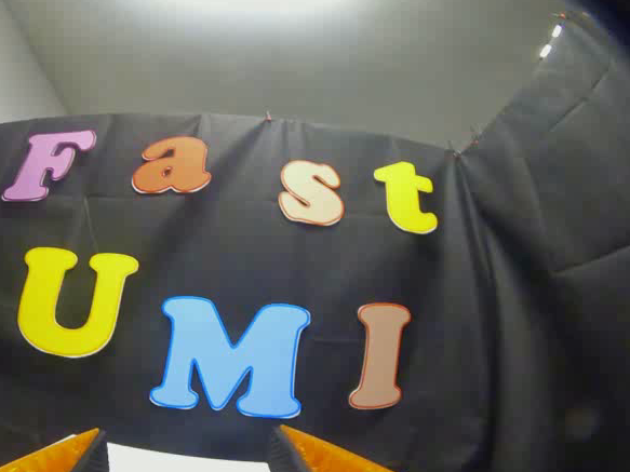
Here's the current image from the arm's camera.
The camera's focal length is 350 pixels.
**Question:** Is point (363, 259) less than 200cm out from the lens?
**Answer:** Yep.

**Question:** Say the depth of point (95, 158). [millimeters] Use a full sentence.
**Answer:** Point (95, 158) lies at roughly 915mm from the camera.

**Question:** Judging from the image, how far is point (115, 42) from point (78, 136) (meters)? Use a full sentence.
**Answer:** Point (115, 42) and point (78, 136) are 1.478m apart.

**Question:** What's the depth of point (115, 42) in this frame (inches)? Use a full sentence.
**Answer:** From where the picture was taken, point (115, 42) is about 69.8in away.

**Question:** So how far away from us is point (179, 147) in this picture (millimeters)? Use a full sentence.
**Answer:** The camera sees point (179, 147) at a depth of 1010mm.

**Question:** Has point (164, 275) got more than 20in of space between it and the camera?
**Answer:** Yep.

